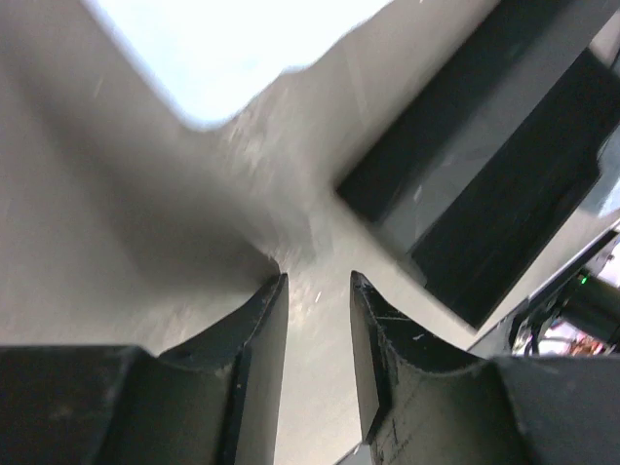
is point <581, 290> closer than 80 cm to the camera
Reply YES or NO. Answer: YES
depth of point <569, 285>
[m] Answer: 0.413 m
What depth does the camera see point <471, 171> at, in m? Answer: 0.143 m
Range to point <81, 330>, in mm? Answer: 111 mm
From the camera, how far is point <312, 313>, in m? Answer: 0.175 m
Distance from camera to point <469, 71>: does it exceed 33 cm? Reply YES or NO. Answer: NO
